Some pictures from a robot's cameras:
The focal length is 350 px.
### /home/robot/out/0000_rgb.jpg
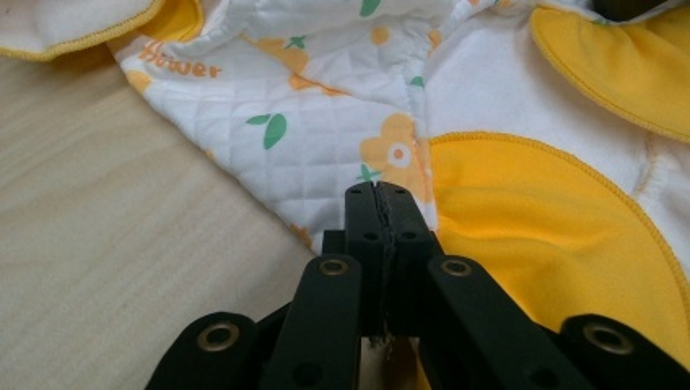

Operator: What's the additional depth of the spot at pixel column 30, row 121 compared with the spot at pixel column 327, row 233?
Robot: roughly 1.4 inches
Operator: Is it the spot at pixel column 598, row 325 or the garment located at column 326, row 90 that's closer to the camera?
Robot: the spot at pixel column 598, row 325
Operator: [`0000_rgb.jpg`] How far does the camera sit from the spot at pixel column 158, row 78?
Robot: roughly 5.0 inches
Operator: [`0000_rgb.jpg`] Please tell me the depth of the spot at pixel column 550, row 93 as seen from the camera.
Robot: roughly 5.5 inches
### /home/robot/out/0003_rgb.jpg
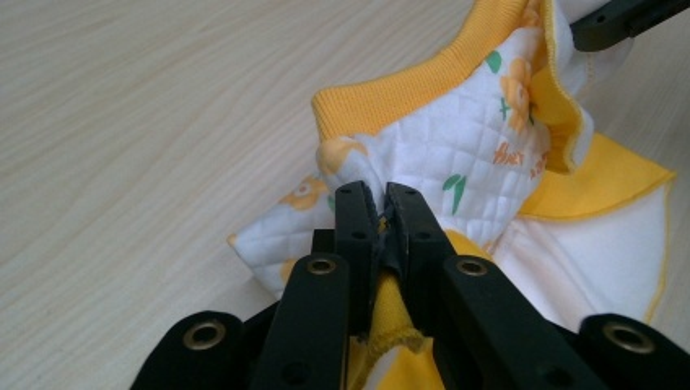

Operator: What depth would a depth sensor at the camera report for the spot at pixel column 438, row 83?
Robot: roughly 5.3 inches
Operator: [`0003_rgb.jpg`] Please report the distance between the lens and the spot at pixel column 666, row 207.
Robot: roughly 8.3 inches
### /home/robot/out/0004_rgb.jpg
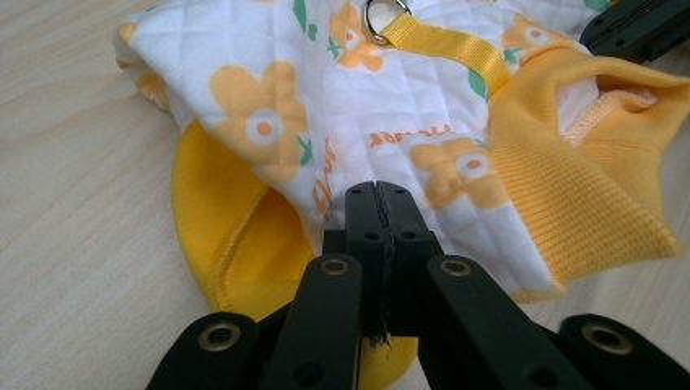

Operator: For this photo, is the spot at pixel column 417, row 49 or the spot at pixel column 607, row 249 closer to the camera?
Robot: the spot at pixel column 607, row 249
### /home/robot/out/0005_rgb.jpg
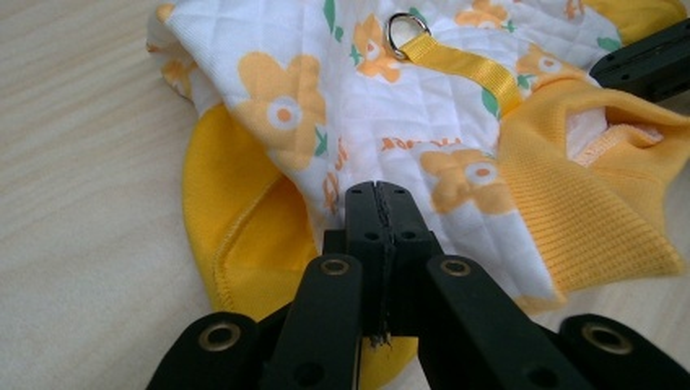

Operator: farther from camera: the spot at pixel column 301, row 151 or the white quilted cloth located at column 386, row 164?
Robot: the white quilted cloth located at column 386, row 164
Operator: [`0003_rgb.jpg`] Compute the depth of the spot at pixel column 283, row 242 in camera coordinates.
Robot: roughly 4.9 inches
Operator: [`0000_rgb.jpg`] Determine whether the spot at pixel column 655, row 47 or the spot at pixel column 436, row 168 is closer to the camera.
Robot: the spot at pixel column 436, row 168
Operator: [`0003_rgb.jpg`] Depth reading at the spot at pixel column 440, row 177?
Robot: roughly 5.0 inches
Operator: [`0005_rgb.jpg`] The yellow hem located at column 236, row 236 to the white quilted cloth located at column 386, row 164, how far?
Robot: roughly 1.9 inches
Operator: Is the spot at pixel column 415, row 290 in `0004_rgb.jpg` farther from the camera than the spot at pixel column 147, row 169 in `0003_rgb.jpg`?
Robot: no
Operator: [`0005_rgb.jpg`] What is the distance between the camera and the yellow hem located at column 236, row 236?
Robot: roughly 3.7 inches
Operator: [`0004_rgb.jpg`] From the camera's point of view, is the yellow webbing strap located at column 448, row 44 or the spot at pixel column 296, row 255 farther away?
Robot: the yellow webbing strap located at column 448, row 44
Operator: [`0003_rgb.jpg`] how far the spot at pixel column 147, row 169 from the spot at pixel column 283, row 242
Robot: roughly 4.8 inches
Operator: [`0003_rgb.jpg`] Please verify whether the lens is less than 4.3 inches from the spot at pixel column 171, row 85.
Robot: no
